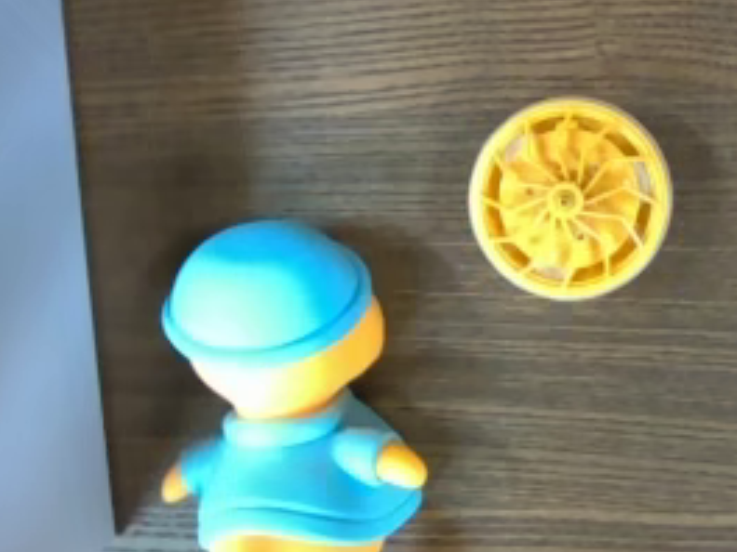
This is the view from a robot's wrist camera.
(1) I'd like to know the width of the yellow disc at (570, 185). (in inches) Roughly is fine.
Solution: 2
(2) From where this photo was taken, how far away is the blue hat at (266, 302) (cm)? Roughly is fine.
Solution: 22
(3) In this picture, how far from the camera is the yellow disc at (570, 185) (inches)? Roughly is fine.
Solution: 9
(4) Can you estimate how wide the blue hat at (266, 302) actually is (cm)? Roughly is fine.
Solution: 5
